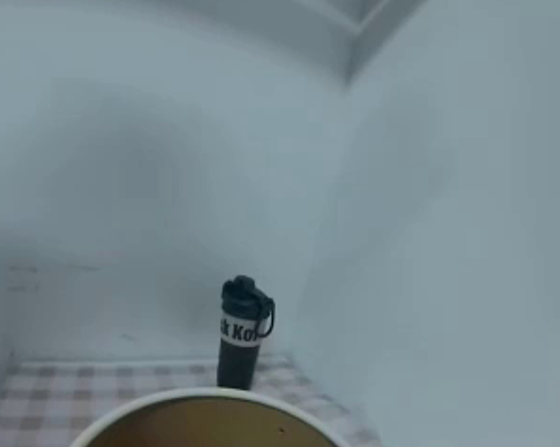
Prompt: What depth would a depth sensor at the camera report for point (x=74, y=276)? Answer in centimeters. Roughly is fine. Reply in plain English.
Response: Maybe 47 centimeters.

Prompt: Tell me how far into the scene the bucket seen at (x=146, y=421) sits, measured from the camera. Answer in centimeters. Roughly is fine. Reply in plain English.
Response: I'd say 15 centimeters.

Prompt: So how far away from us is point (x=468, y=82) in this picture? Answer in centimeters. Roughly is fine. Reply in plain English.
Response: Depth: 43 centimeters.

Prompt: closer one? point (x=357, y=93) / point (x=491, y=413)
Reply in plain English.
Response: Point (x=491, y=413) is nearer.

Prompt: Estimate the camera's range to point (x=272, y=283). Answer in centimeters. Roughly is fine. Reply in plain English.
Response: Close to 66 centimeters.

